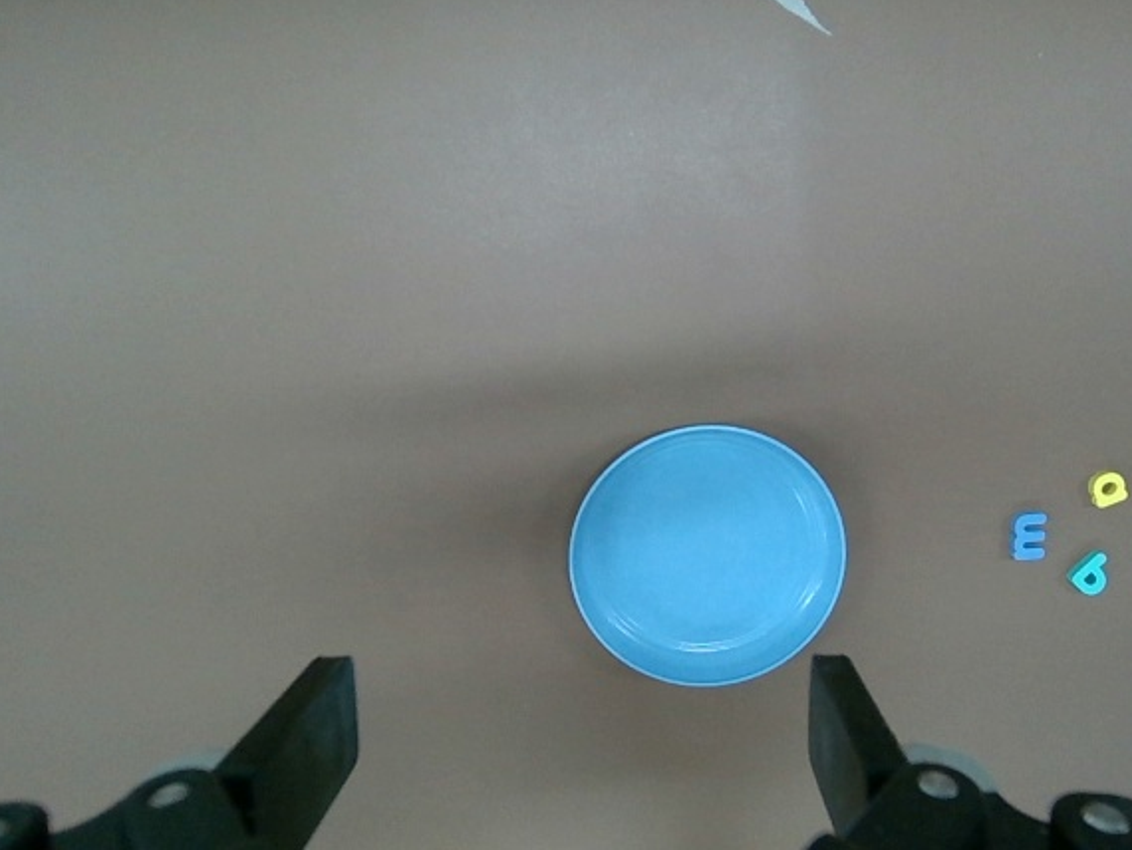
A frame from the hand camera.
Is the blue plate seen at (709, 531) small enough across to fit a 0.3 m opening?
Yes.

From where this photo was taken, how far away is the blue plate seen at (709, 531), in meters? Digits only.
0.564

